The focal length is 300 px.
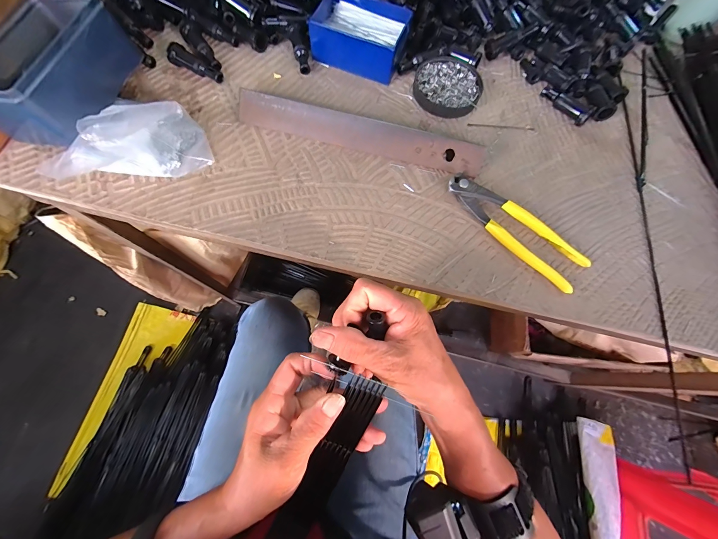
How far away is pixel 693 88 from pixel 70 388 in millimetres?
1589

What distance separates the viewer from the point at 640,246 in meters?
0.336

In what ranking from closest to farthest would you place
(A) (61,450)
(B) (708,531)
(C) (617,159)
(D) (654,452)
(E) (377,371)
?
(E) (377,371) → (C) (617,159) → (B) (708,531) → (A) (61,450) → (D) (654,452)

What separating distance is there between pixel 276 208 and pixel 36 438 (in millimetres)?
1195

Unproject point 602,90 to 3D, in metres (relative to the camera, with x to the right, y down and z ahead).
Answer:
(0.312, -0.230, 0.387)

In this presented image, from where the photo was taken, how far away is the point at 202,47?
38.0 cm

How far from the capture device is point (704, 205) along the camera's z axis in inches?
14.14

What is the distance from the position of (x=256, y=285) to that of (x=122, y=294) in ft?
1.518

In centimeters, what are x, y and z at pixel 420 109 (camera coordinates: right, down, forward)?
(7.8, -20.3, 38.5)

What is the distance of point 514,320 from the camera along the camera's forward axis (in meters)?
0.920

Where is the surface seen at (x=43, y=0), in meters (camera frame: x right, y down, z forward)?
(-0.352, -0.300, 0.337)

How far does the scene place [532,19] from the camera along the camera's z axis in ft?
1.350

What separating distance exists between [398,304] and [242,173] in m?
0.242

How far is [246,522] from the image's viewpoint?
21.4cm

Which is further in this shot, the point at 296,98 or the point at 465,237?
the point at 296,98

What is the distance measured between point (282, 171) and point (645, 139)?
457 mm

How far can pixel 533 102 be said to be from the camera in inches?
15.79

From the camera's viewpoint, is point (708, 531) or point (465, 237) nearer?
point (465, 237)

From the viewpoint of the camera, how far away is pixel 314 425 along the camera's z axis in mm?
213

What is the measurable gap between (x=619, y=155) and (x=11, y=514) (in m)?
1.639

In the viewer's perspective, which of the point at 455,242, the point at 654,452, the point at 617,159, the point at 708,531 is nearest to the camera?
the point at 455,242

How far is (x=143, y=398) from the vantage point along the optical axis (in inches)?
34.44

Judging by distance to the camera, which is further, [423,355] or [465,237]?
[465,237]
